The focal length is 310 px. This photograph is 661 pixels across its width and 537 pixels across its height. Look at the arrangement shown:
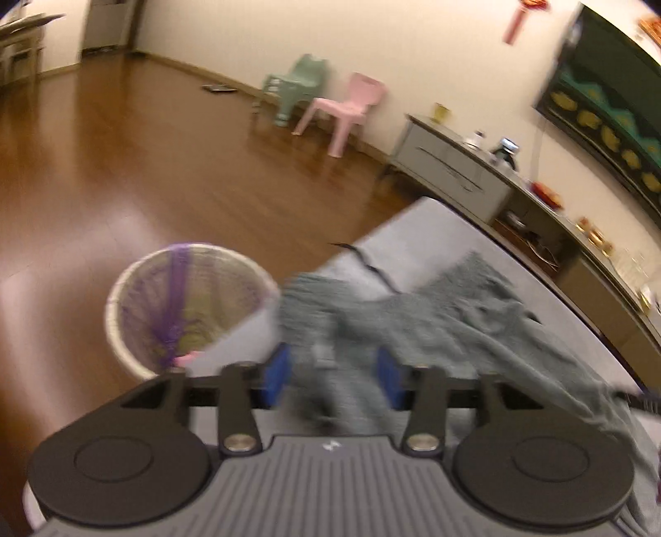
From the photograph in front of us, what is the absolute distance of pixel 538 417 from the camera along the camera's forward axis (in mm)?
60

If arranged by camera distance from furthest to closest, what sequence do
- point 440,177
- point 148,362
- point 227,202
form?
point 440,177
point 227,202
point 148,362

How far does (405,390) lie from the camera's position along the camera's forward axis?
0.303 feet

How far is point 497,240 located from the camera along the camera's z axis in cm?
139.8

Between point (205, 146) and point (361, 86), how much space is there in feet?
3.535

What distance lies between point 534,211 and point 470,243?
4.171 ft

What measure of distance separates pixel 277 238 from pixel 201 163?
0.605 metres

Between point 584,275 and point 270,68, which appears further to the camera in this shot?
point 270,68

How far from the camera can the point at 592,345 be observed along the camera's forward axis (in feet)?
1.476

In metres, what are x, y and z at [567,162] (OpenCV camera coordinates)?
(1.316, -0.674, 1.244)

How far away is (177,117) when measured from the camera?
1.567 meters

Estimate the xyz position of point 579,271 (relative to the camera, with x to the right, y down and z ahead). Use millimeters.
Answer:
(1234, -57, 1167)

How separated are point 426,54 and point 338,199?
44.49 inches

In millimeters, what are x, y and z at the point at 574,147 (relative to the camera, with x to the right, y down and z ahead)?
(1341, -746, 1174)

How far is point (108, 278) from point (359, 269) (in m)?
0.779

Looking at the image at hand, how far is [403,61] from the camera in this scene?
152.2 centimetres

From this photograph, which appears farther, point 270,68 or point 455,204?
point 270,68

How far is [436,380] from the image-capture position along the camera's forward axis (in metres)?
0.087

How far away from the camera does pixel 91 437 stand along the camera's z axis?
0.050m

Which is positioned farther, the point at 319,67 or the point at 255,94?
the point at 255,94

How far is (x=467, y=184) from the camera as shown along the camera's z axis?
1383mm

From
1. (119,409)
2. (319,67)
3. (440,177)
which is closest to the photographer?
(119,409)

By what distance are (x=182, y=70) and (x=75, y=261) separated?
9.558ft
